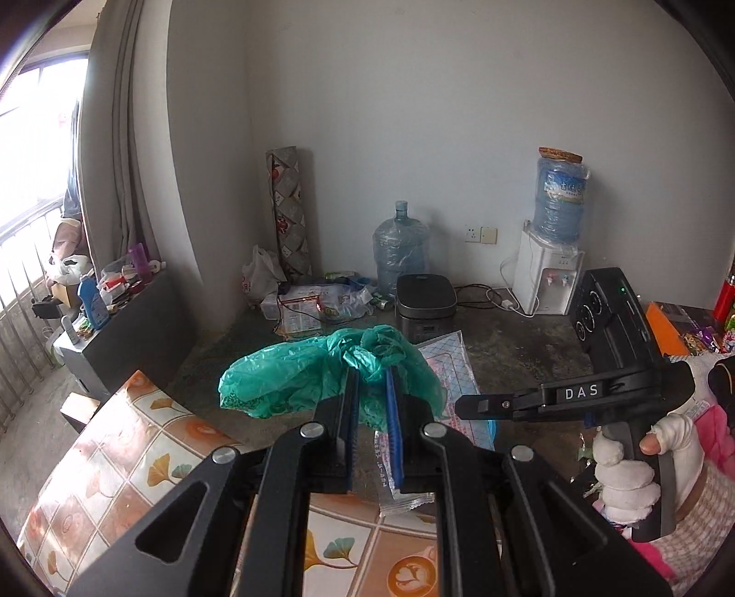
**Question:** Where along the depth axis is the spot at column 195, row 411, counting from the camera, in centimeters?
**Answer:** 86.1 centimeters.

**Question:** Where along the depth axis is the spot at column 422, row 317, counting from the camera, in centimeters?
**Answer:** 102.2 centimeters.

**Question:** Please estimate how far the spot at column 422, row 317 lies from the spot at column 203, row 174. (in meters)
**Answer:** 1.114 meters.

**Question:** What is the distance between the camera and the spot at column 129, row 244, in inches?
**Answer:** 37.7 inches.

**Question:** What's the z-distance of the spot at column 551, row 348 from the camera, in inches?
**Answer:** 40.9 inches.

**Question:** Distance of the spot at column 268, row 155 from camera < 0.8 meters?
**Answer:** No.

